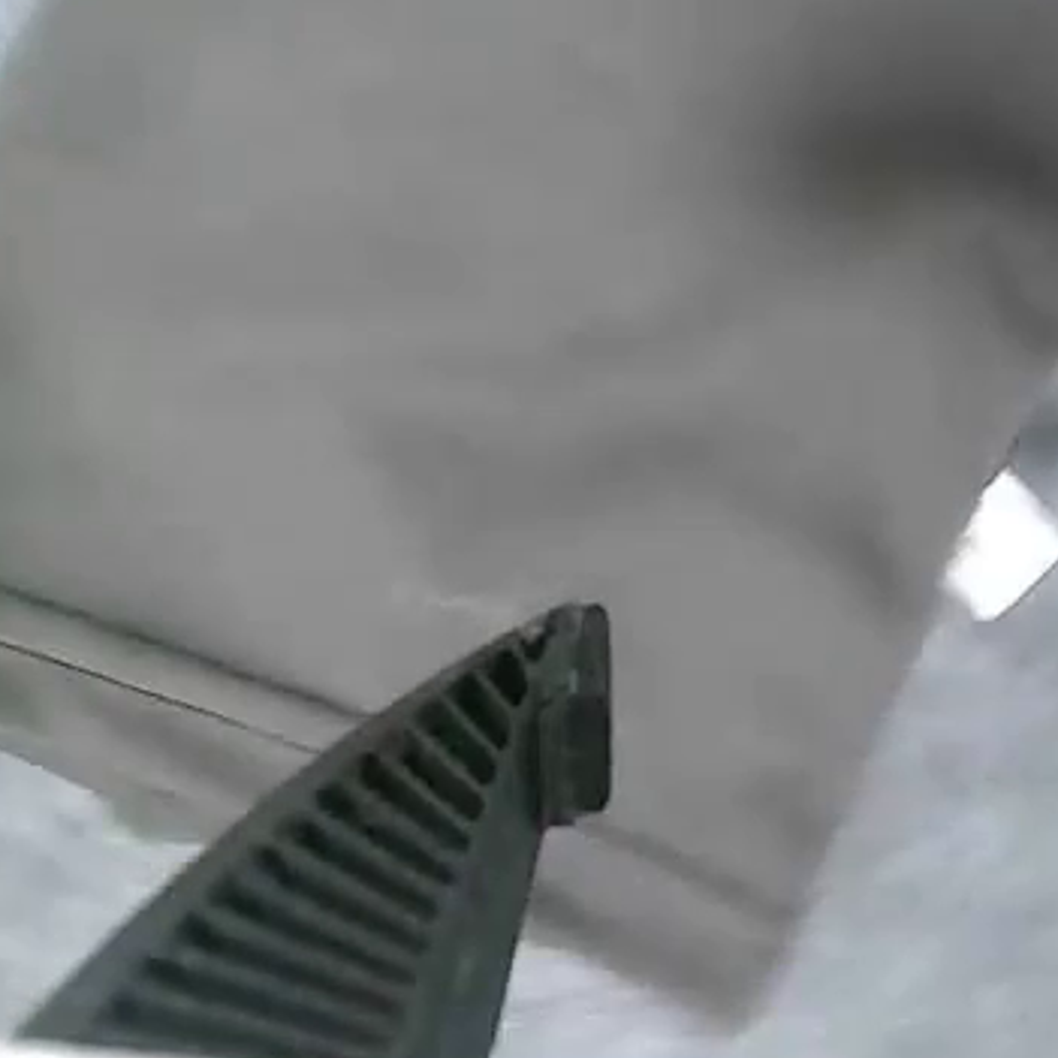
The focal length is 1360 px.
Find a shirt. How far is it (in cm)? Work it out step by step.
Pixel: (498, 275)
Endpoints: (5, 73), (945, 572)
Size in pixels = sqrt((945 - 5)**2 + (572 - 73)**2) = 1064 px
True size ~ 16.6 cm
Distance from the camera = focal length * true size / size in pixels = 1360 * 16.6 / 1064 = 21.2 cm
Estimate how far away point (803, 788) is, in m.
0.22
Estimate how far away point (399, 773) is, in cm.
10.5
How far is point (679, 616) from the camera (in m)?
0.22
